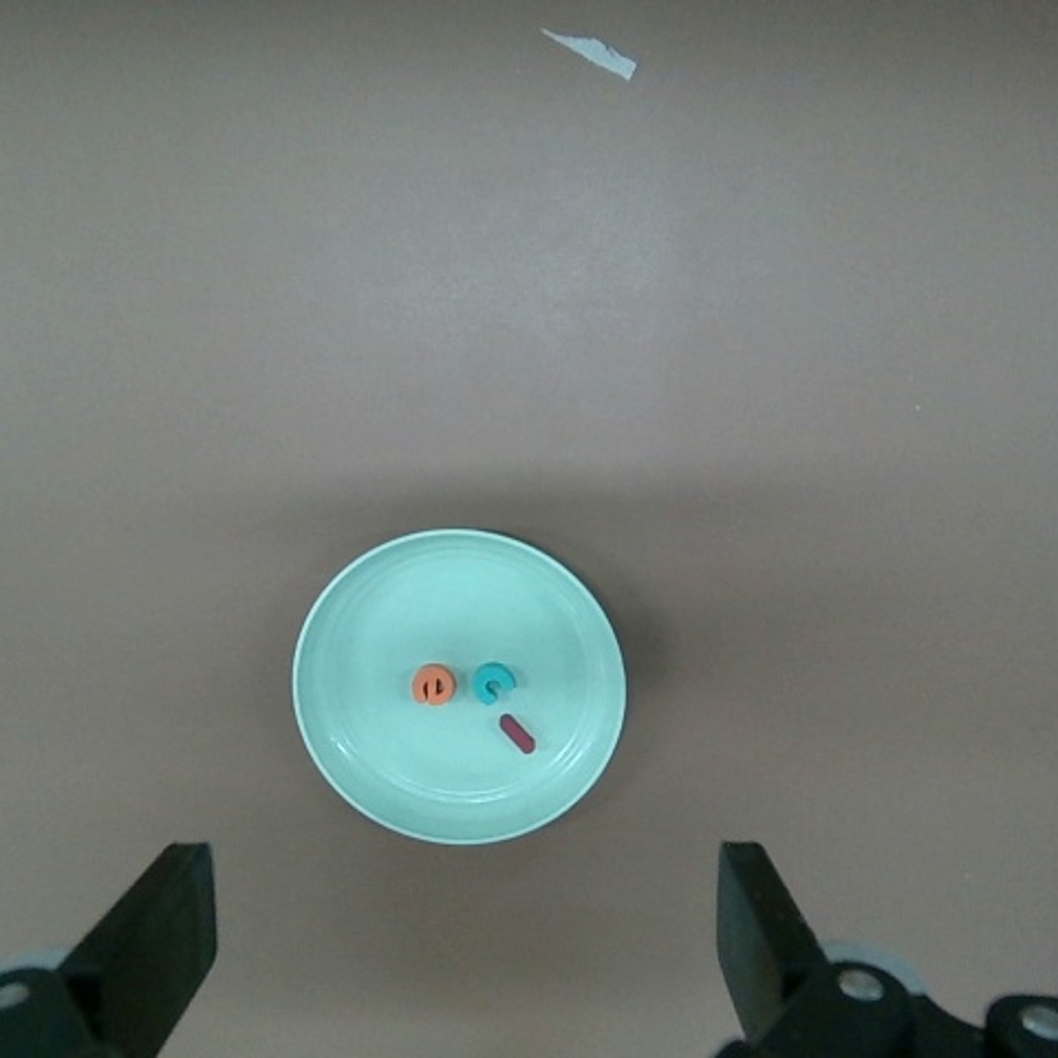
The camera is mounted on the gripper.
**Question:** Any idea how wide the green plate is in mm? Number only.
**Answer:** 196

